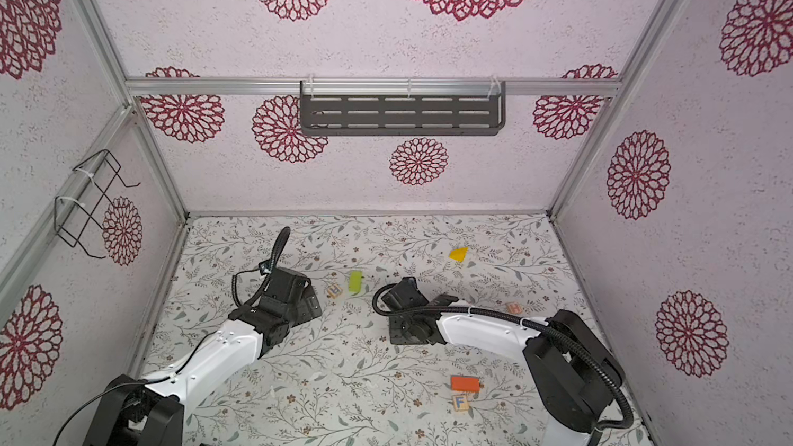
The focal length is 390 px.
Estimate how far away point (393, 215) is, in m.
1.254
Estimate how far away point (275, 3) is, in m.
0.826
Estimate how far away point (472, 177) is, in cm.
119.2
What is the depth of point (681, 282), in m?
0.821
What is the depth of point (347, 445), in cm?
81.6
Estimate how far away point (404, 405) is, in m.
0.866
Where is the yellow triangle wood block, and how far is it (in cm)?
(460, 255), 112.1 cm
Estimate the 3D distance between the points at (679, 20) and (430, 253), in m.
0.736
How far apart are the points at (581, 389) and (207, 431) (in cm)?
71.6
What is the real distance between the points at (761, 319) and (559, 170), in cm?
62.8
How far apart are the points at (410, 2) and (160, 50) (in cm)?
56.7
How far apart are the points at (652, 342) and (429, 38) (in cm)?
84.8
